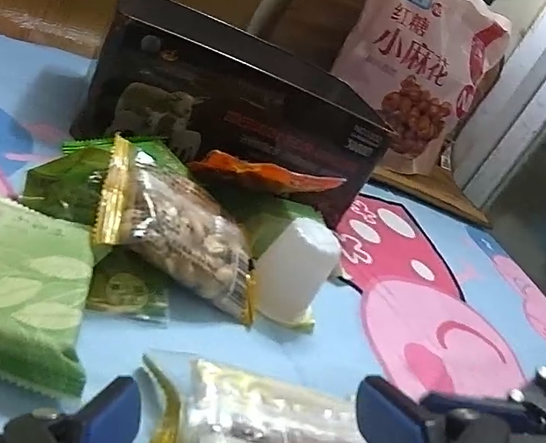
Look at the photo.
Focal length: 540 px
From the camera's viewpoint, is the point at x=343, y=20 closer in than the point at x=153, y=209? Return a boolean.
false

I need to know if the point at x=526, y=132 is closer than 40 centimeters to the camera. Return a boolean.
false

Please tell me the depth of the point at x=504, y=297 as seen from the camera. Answer in cm. Reply in plain English.
The point at x=504, y=297 sits about 48.3 centimeters away.

Compared with the point at x=61, y=105, is the point at x=469, y=60 closer to the camera? Return a boolean.
false

Say the depth of the point at x=196, y=221. Answer in cm. Reply in plain English.
25.0 centimeters or so.

Estimate the real-world distance between the point at x=153, y=209 and the point at x=343, y=20. Answer in cm. Reply in plain English.
Best guess: 41.7 centimeters.

Estimate how far the point at x=504, y=297 lies from the point at x=61, y=105 in the physical scene. Answer in cm. Reply in plain English.
I'd say 41.8 centimeters.

